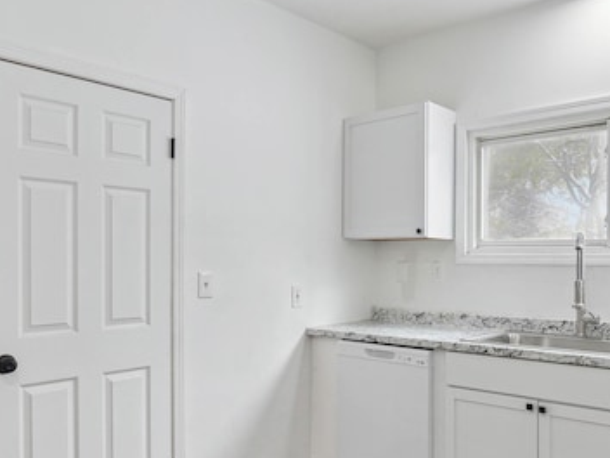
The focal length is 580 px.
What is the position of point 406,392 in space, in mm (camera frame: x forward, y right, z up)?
(2792, 506, -816)

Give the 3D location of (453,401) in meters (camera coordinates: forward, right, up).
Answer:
(2.63, 0.70, -0.81)

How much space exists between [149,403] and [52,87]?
134cm

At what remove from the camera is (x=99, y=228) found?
2.42 meters

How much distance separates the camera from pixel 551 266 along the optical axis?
9.70 feet

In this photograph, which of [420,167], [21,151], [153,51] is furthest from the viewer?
[420,167]

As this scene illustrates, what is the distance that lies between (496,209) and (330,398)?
146cm

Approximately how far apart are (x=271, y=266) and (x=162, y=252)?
69 centimetres

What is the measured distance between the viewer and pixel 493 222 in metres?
3.34

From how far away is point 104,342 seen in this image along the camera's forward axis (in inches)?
94.5

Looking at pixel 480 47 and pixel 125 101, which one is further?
pixel 480 47

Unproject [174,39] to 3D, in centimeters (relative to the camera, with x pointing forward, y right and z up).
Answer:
(277, -59, 85)

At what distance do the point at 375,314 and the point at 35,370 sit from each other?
2.10 metres

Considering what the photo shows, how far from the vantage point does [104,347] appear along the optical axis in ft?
7.87

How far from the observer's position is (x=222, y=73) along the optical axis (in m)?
2.97

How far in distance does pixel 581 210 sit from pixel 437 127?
899 mm

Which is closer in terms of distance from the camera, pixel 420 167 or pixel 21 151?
pixel 21 151

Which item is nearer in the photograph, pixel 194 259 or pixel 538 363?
pixel 538 363

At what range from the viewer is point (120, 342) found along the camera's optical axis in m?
2.45

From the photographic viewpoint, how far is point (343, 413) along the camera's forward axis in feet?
10.1

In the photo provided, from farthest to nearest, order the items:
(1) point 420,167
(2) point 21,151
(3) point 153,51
(1) point 420,167 → (3) point 153,51 → (2) point 21,151

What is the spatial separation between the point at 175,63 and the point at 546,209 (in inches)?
80.7

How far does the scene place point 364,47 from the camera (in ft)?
12.4
